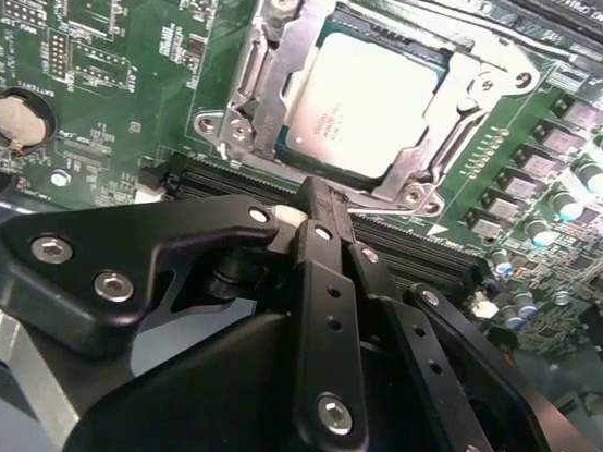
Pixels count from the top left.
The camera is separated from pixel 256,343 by 7.9 centimeters.
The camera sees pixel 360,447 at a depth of 6.0 centimeters.
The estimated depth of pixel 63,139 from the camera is 16.8 centimeters.
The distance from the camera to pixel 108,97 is 15.7 centimeters.
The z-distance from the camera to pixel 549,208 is 17.7 centimeters.
